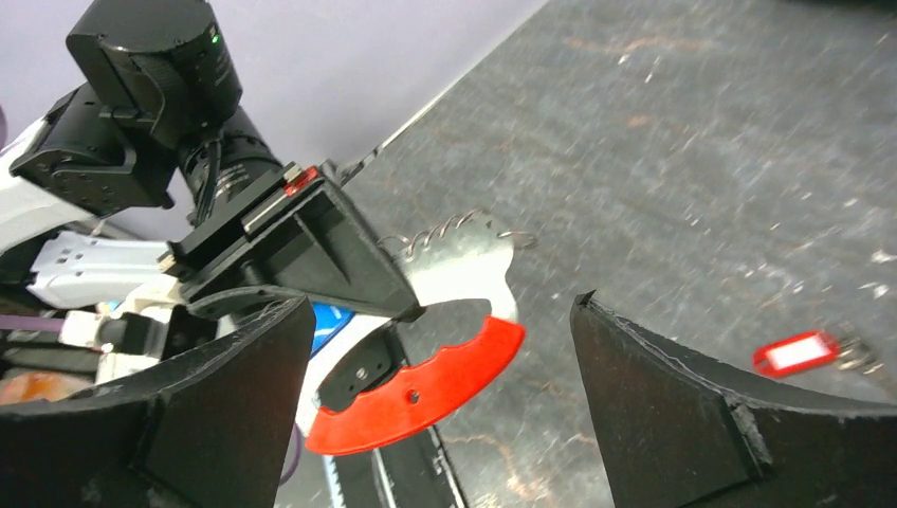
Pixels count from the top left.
If the robot grabbed the blue-tagged key near (334, 316) when it meant to grab the red-tagged key near (805, 351), did it err to the left or right?
left
If this image were rotated 180 degrees, on which side of the red-tagged key near (805, 351) would the blue-tagged key near (334, 316) be, right or left?
right
